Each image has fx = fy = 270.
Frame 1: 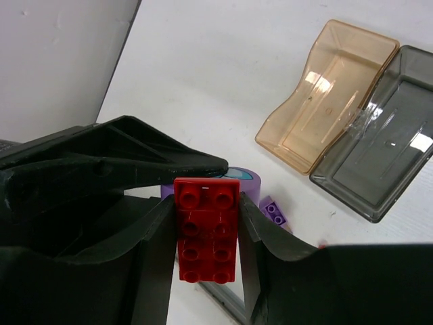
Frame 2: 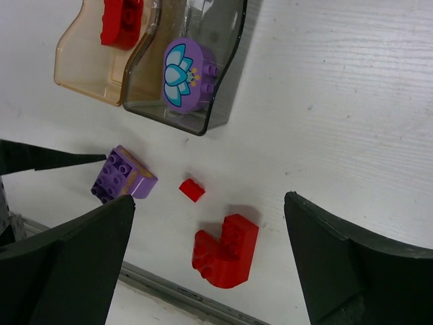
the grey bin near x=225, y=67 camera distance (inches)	8.0
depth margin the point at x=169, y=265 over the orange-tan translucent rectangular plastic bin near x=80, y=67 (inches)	2.6
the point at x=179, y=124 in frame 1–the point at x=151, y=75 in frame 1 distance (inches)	5.3
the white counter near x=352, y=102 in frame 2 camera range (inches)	8.8
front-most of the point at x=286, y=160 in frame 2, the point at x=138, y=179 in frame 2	point at x=286, y=160 in frame 2
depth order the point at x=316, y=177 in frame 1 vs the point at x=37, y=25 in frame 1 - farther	point at x=37, y=25 in frame 1
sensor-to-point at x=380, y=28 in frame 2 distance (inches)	8.1
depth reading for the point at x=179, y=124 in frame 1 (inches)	19.0
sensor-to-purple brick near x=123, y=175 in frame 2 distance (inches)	10.8
